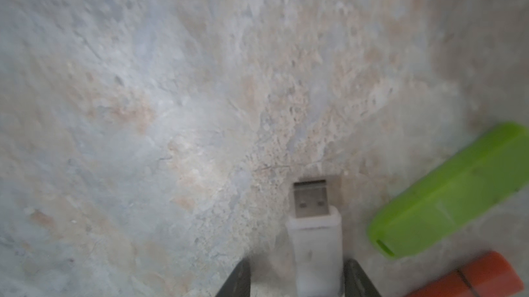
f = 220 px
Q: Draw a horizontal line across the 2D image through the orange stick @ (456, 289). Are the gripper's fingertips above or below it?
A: In the 2D image, the gripper's fingertips are above the orange stick @ (456, 289).
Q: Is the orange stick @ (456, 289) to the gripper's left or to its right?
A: The answer is right.
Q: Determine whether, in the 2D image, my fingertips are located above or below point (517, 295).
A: The fingertips appear above point (517, 295) in the 2D image.
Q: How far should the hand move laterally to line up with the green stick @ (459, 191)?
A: Approximately 0.052 m right.
